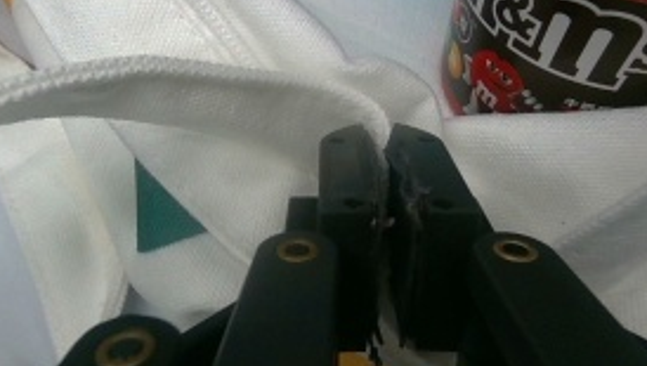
Input: Give me the range from the camera to the point at 5,157. Round it.
Output: 13 centimetres, roughly.
Input: Farther one, the point at 416,100 or the point at 133,324?
Output: The point at 416,100 is the farther one.
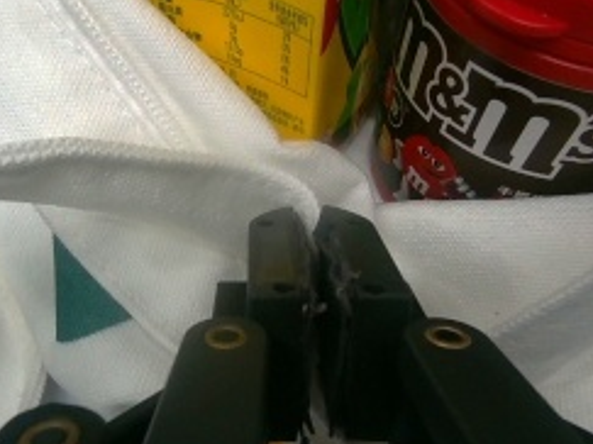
Input: Give me the range from the camera to the point at 76,174. Round it.
Output: 8 centimetres, roughly.
Input: Farther one, the point at 237,386 or the tub at 542,86?
Output: The tub at 542,86 is the farther one.
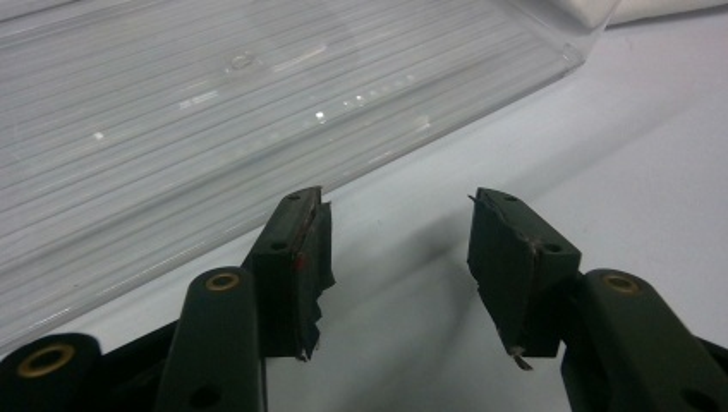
Input: Give me the range from the camera to the tray at 215,110. Round it.
Output: 15 centimetres, roughly.
Input: Farther one, the point at 26,72 or the point at 361,349?
Output: The point at 26,72 is the farther one.
